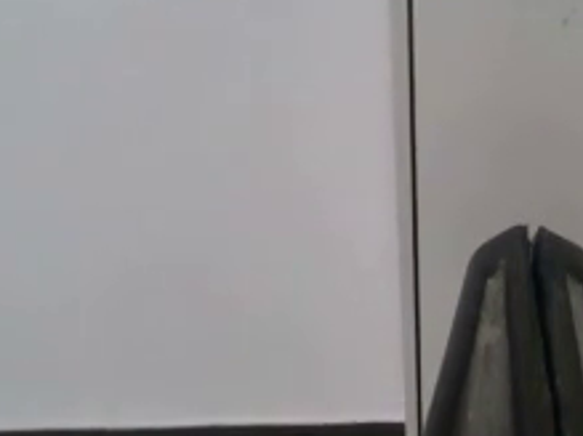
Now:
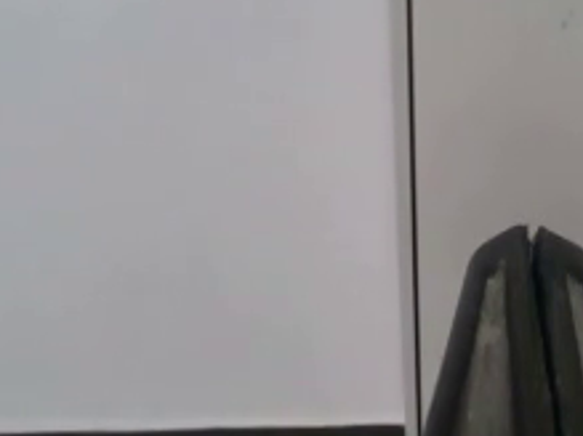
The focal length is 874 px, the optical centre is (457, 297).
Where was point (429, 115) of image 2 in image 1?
[430, 114]
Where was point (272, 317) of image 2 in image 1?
[272, 315]
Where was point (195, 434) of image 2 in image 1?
[195, 432]
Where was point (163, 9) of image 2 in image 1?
[163, 6]
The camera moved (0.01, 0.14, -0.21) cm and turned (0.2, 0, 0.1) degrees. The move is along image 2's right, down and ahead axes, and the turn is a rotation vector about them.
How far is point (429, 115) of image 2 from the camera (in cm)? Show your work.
Same point in image 1: (430, 114)
Lens distortion: small
Corrected for the turn = (430, 114) rotated by (-0.2, 0, -0.1) degrees = (430, 117)
Disparity in y = 117 - 115 = 2 px, too small to triangulate
Estimated depth ≈ 43.5 cm
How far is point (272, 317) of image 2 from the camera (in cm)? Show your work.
Same point in image 1: (272, 315)
Lens distortion: small
Corrected for the turn = (272, 315) rotated by (-0.2, 0, -0.1) degrees = (272, 318)
Disparity in y = 318 - 317 = 1 px, too small to triangulate
Estimated depth ≈ 86.8 cm
